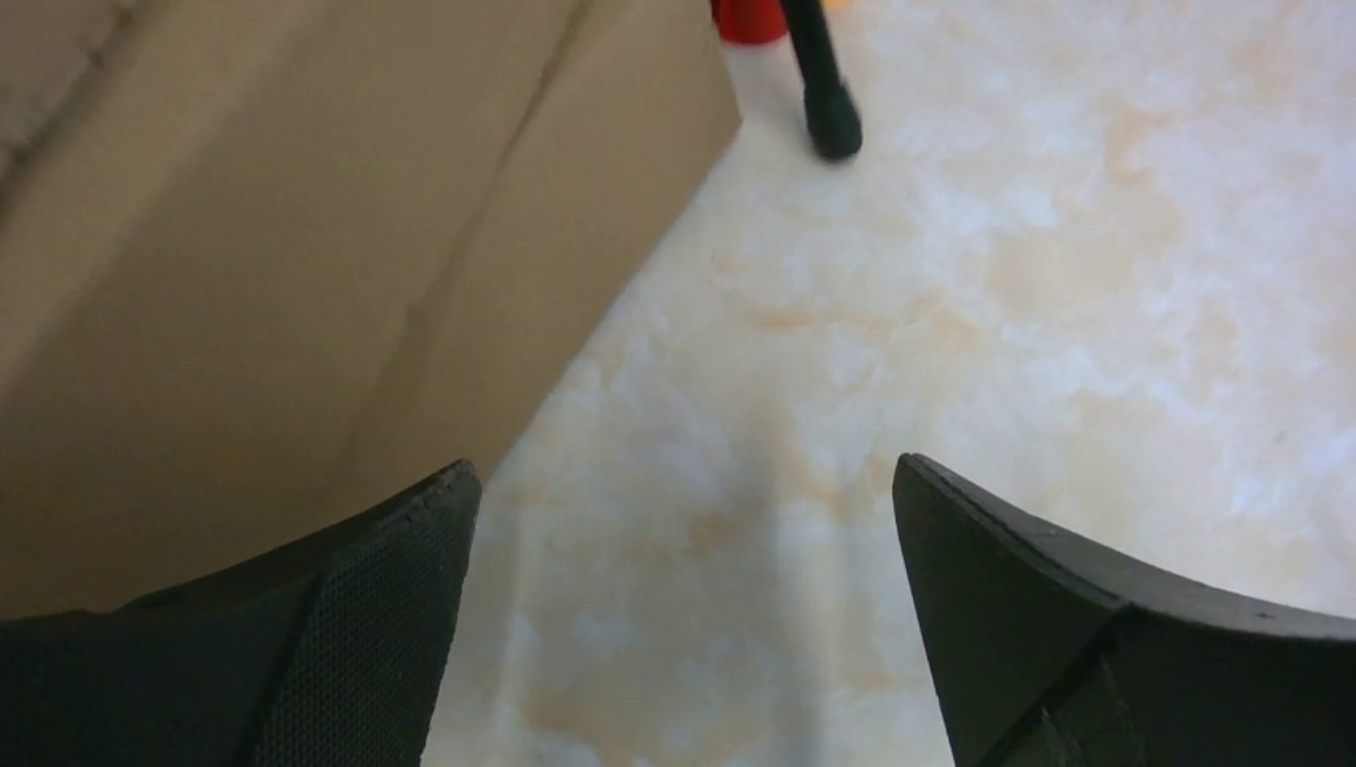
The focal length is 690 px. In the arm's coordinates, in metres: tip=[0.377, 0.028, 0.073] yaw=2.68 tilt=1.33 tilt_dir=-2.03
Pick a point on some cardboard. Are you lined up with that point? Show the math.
Cardboard: pixel (346, 198)
Where the gripper would land if lowered straight down: (691, 537)
Gap right in the image ≈ -0.063 m
Gap up in the image ≈ 0.037 m
Image right, in the arm's axes = (cos(yaw), sin(yaw)) = (cos(2.68), sin(2.68)) = (-0.895, 0.445)
Image up, in the arm's axes = (-sin(yaw), cos(yaw)) = (-0.445, -0.895)
Move = gap right × image right + gap up × image up = -0.063 × (-0.895, 0.445) + 0.037 × (-0.445, -0.895) = (0.040, -0.061) m
Goal = tip + move = (0.377, 0.028) + (0.040, -0.061) = (0.417, -0.033) m
Length of the move = √(0.040² + (-0.061)²) = 0.073 m
Lined up (within 0.02 m)? 0.073 ≥ 0.02, so no
